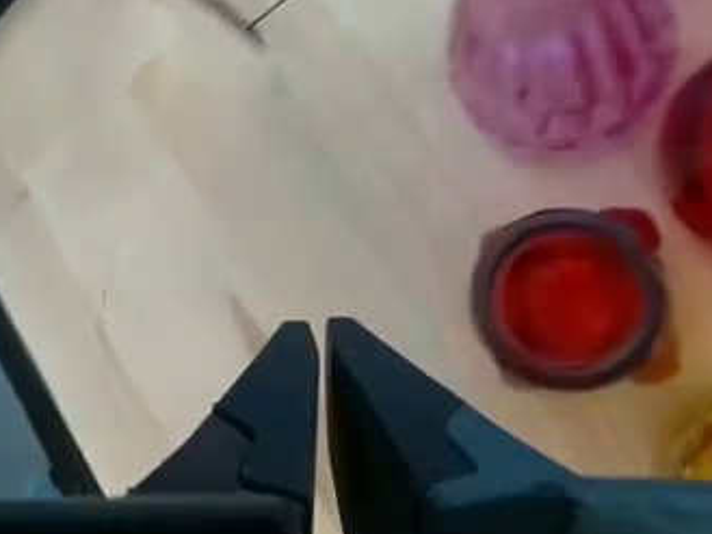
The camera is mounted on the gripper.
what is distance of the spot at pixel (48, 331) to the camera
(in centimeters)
Estimated at 37.9 cm.

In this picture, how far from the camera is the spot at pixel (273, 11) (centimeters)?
Roughly 29.5 cm.

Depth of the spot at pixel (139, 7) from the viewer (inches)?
Depth: 14.6 in.

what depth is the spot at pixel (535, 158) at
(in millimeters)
Looks like 261 mm.

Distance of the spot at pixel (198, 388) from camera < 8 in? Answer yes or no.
no

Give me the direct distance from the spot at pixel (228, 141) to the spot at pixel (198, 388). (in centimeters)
About 12.5 cm, straight-line.

